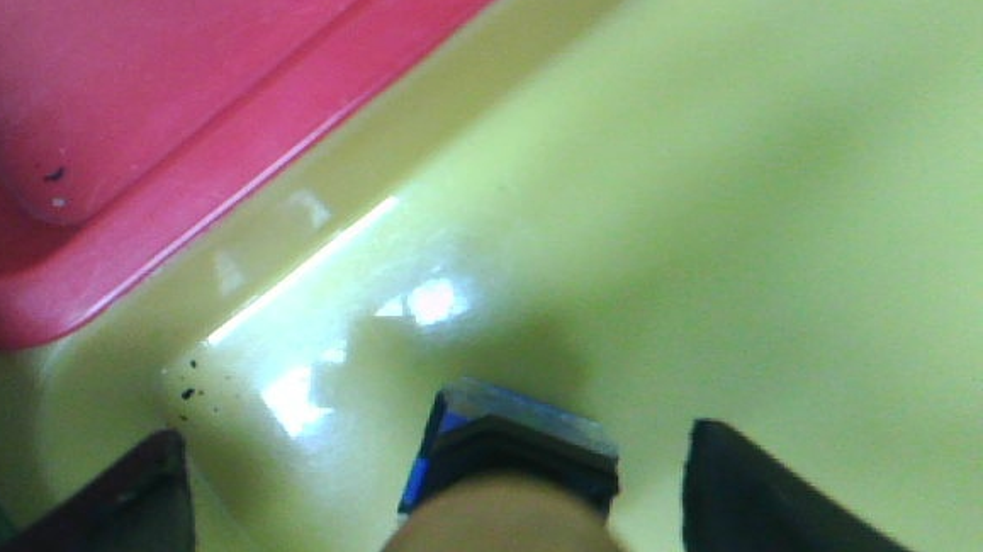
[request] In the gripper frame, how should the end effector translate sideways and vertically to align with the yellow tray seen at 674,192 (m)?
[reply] You'd move 0.047 m right and 0.023 m up.
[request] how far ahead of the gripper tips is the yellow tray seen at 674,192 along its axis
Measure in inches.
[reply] 2.8 in ahead.
